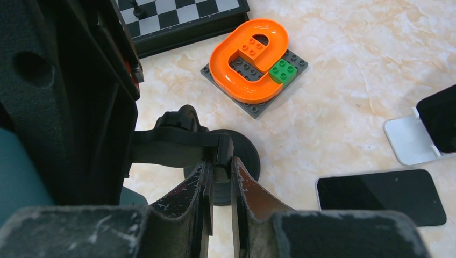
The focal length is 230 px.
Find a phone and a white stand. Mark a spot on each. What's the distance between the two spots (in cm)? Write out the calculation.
Phone: at (401, 191), depth ≈ 30.0 cm
White stand: at (415, 150), depth ≈ 31.4 cm
Offset in the image plane ≈ 6.0 cm
Depth offset = 31.4 - 30.0 = 1.4 cm
Total distance = sqrt(offset in the image plane^2 + depth offset^2) = sqrt(6.0^2 + 1.4^2) = 6.2 cm
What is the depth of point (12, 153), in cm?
6.3
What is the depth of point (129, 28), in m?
0.412
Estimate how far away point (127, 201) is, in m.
0.147
